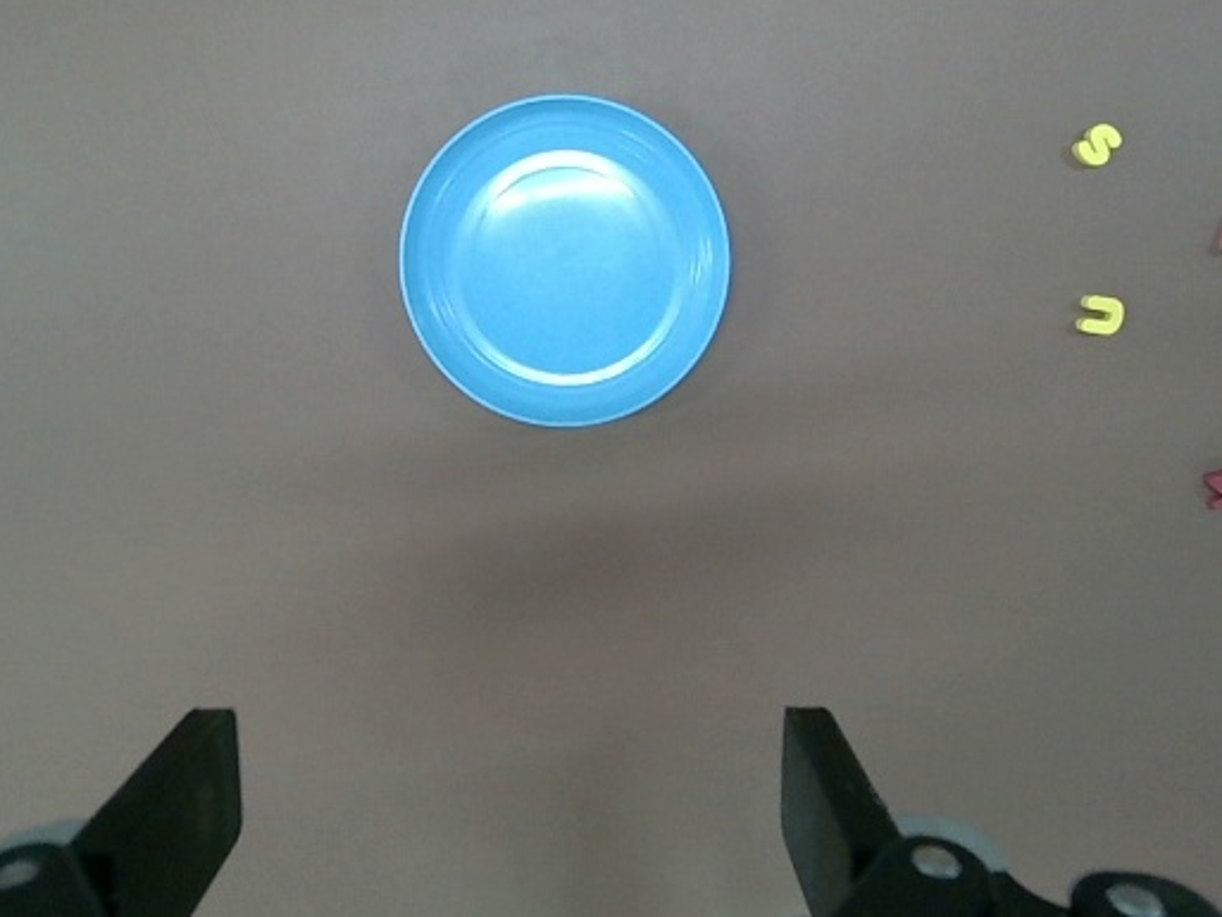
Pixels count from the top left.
Q1. For the blue plate at (568, 232), is its width over 50 centimeters?
A1. no

